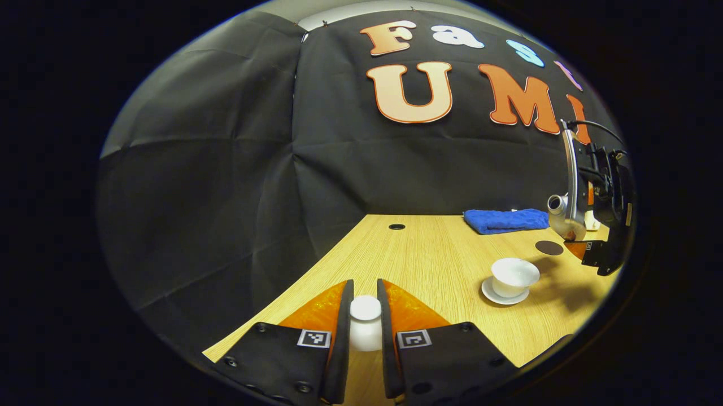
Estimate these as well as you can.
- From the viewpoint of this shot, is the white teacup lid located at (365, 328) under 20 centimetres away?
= Yes
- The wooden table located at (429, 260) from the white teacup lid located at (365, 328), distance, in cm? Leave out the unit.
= 32.6
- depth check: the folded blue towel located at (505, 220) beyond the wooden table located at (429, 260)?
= Yes
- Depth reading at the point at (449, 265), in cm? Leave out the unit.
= 33.0
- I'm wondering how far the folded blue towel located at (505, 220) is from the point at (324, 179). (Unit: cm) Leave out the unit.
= 67.2
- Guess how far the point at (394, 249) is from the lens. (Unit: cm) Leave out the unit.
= 44.0
